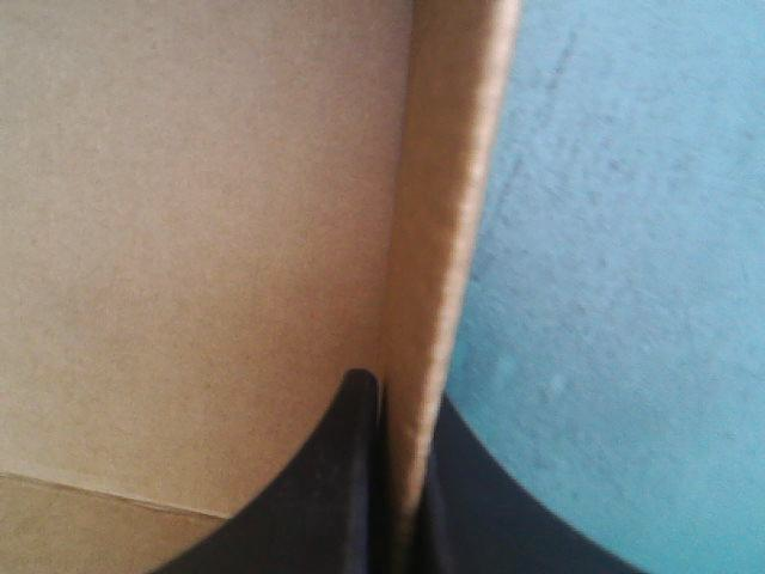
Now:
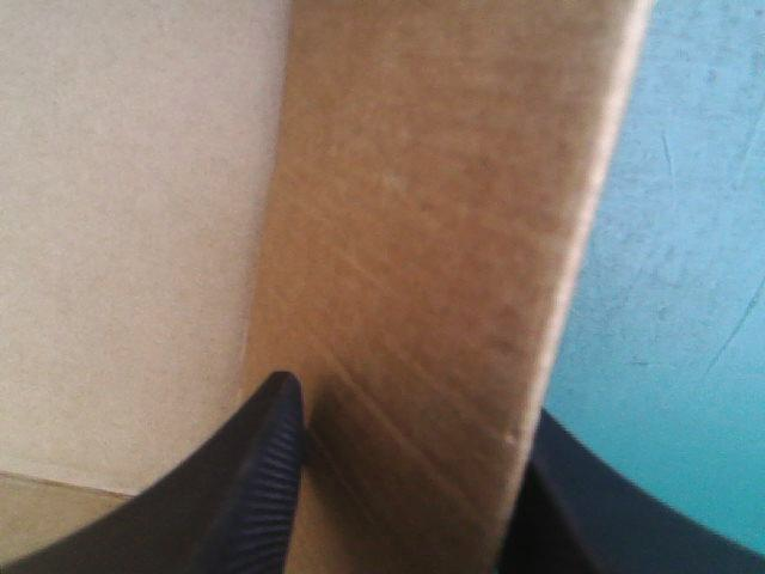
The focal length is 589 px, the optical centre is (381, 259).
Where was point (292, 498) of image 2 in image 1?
on the gripper
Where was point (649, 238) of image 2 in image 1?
[738, 340]
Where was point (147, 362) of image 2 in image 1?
hidden
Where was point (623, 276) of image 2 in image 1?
[719, 368]
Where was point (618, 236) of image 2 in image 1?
[714, 336]
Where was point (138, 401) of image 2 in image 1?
hidden
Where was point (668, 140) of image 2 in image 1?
[748, 267]
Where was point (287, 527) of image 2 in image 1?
on the gripper
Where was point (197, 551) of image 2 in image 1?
on the gripper
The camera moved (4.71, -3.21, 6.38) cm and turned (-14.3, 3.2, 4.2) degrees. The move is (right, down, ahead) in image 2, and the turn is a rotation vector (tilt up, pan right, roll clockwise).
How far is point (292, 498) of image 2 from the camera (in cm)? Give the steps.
In image 1: it moves with the camera, so can't triangulate
Depth by eye ≈ 11.0 cm
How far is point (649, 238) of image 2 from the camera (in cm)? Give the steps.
In image 1: (738, 340)
Lens distortion: small
With the camera's turn undone = (738, 340) rotated by (14.3, -3.2, -4.2) degrees = (695, 168)
Parallax in y = 168 − 238 = -70 px
Pixels from centre = 168 − 259 = -91 px
Depth = (focal length × move down − pixels from centre × move ahead) ÷ parallax = (589 × (-3.21) − (-91) × 6.38) ÷ (-70) = (-1890.69 − (-580.58)) ÷ (-70) = -1310.11 ÷ (-70) = 18.7 cm
